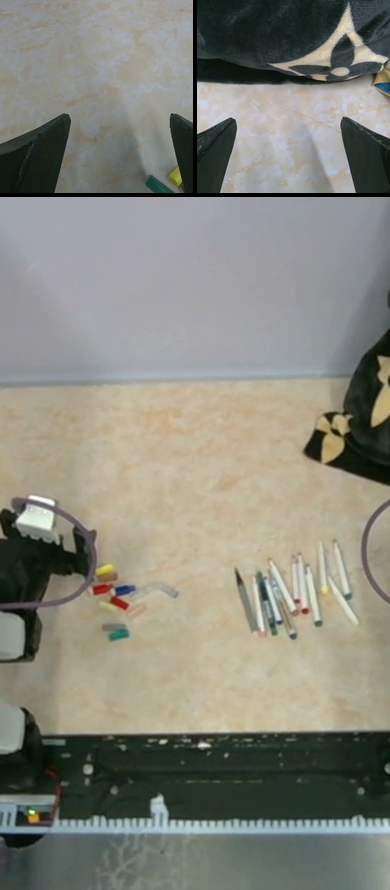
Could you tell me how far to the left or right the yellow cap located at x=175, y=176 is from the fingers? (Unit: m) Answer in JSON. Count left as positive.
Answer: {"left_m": -0.057}
